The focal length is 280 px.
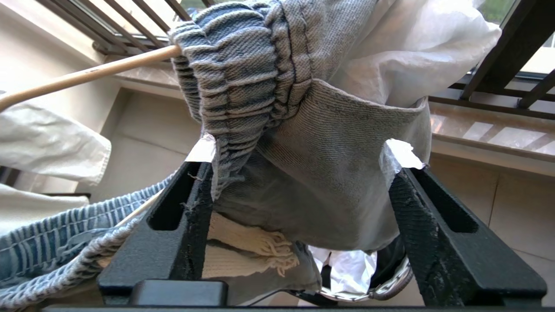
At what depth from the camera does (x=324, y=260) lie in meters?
0.686

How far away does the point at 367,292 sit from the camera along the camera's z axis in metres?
0.634

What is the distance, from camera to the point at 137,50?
130.5 centimetres
